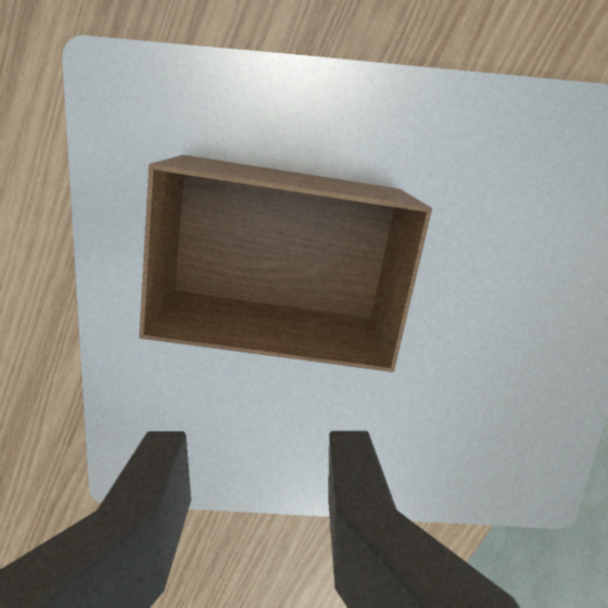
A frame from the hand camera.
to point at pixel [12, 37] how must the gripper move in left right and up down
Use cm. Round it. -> Left by 17 centimetres, then up by 13 centimetres
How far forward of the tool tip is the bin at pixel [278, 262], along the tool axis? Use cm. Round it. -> 25 centimetres
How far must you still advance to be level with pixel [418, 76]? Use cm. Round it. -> 25 centimetres
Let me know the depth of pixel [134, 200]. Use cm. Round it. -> 35 centimetres
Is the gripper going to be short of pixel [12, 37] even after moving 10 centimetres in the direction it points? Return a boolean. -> True
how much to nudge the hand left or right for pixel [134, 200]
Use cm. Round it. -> Left by 10 centimetres
